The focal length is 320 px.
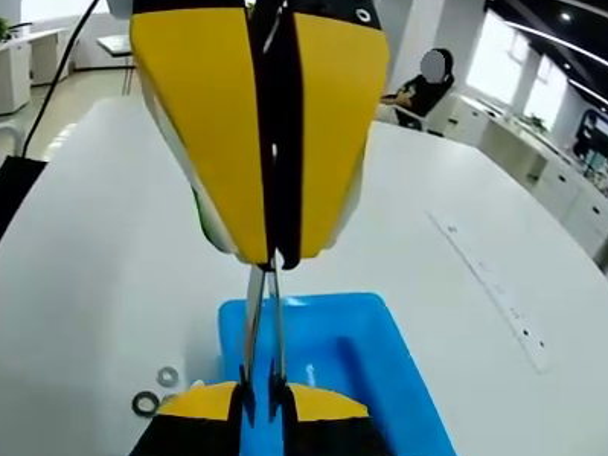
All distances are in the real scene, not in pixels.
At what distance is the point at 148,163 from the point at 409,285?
372 millimetres

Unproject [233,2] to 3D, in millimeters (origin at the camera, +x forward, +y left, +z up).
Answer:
(48, 12, 42)

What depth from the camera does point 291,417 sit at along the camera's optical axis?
0.258 ft

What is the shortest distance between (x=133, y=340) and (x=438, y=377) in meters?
0.259

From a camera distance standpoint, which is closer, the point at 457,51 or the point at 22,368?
the point at 22,368

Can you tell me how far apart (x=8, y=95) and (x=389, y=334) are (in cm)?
370.7

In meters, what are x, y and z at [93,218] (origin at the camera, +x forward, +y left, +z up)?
(0.293, 0.224, 0.012)

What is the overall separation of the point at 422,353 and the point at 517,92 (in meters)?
5.568

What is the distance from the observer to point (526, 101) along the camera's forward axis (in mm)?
4052

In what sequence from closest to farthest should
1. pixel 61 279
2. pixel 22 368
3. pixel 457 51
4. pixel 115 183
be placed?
pixel 22 368, pixel 61 279, pixel 115 183, pixel 457 51

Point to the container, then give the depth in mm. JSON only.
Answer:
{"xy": [361, 372], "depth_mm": 233}

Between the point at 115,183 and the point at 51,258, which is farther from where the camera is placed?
the point at 115,183

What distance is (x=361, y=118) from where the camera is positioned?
0.058 metres

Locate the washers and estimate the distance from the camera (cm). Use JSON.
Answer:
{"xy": [169, 375], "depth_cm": 19.4}

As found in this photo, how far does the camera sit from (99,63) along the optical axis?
3367 millimetres

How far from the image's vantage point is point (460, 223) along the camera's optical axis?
0.505 meters

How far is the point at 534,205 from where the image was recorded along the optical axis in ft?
2.506

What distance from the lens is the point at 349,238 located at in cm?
38.3

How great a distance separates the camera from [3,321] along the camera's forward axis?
168 millimetres
